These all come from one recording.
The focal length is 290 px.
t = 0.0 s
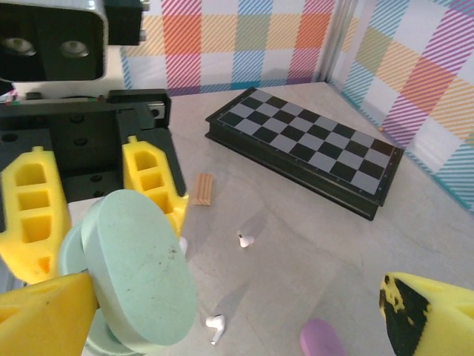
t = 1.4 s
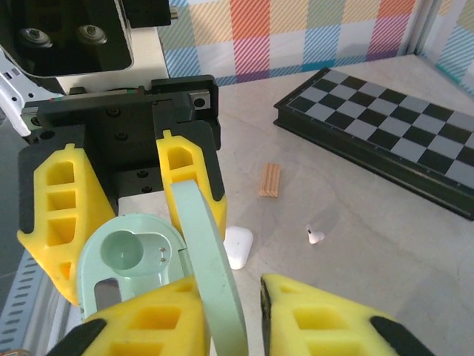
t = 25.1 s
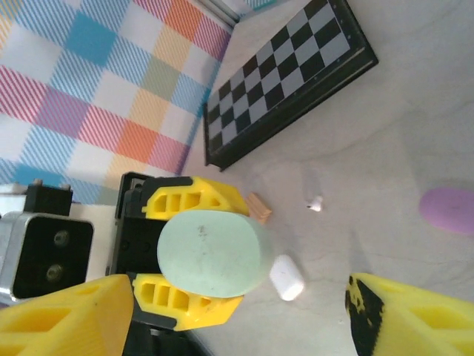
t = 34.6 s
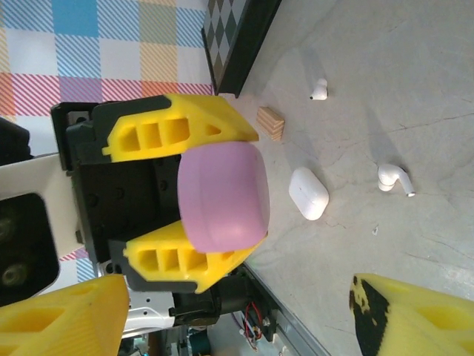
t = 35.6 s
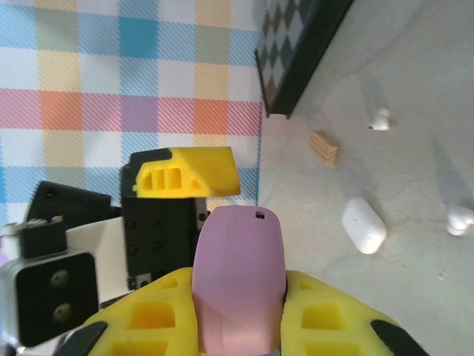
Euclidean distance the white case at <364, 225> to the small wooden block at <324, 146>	13.0 centimetres
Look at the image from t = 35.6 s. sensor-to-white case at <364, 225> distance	30.4 centimetres
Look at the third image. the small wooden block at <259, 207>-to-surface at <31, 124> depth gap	11.5 centimetres
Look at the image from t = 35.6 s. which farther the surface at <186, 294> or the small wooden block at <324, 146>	the small wooden block at <324, 146>
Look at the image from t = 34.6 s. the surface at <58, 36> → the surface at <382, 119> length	68.3 centimetres
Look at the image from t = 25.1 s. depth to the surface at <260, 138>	54.6 centimetres
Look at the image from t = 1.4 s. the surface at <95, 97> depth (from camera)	14.1 centimetres
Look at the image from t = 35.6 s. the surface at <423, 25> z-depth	25.4 centimetres
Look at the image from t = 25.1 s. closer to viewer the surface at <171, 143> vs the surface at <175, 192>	the surface at <175, 192>
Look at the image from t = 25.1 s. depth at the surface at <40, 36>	59.1 centimetres
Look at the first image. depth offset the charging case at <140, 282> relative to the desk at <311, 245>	-34.9 centimetres
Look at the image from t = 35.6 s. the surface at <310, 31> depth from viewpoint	38.8 centimetres
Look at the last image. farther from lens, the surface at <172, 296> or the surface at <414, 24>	the surface at <414, 24>
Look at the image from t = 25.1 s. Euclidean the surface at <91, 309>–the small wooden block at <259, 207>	42.9 centimetres
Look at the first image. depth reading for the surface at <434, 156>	60.0 centimetres
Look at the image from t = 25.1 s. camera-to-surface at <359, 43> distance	40.1 centimetres
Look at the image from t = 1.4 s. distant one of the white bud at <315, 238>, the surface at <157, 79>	the white bud at <315, 238>
